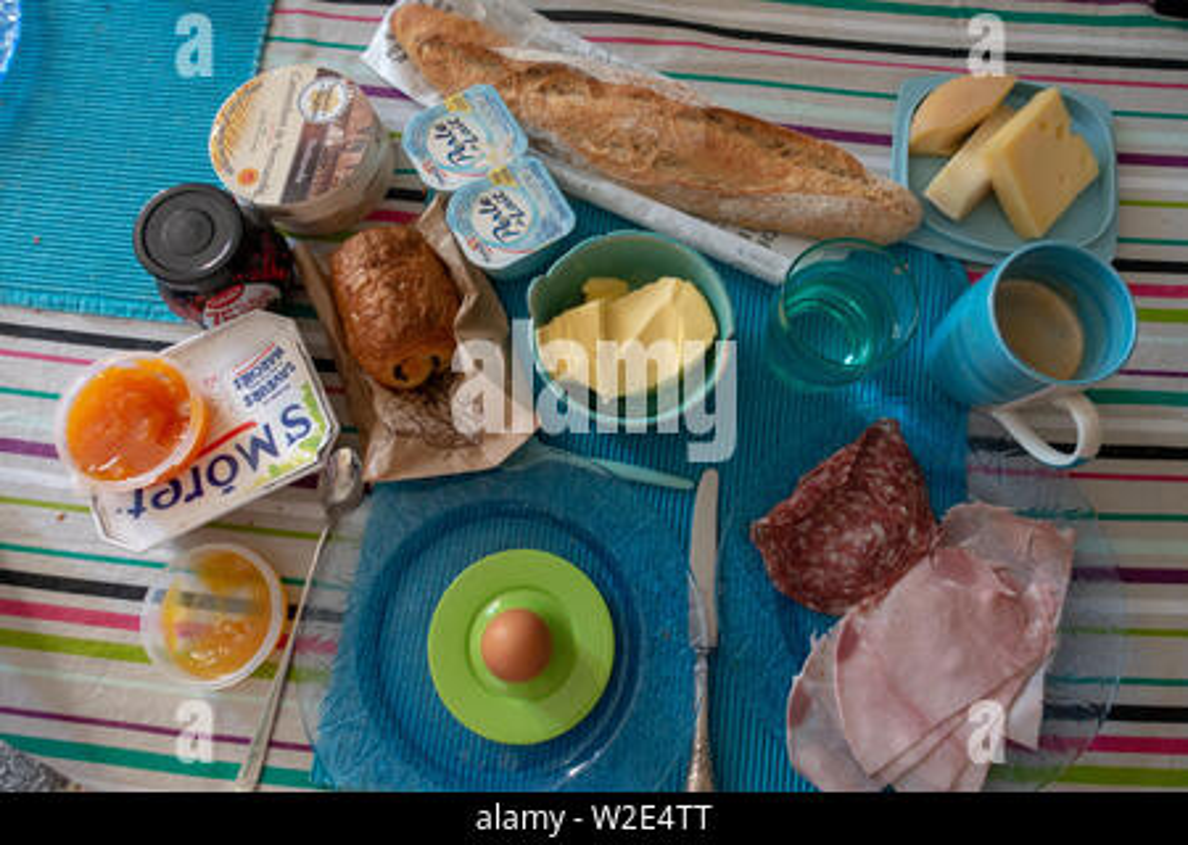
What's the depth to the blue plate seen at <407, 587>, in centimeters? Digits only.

56.1

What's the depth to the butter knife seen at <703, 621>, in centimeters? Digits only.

53.4

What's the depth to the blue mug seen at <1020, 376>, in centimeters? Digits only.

50.6

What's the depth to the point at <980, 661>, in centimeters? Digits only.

51.8

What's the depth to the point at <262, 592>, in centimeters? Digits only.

57.7

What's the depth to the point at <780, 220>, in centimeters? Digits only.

60.5

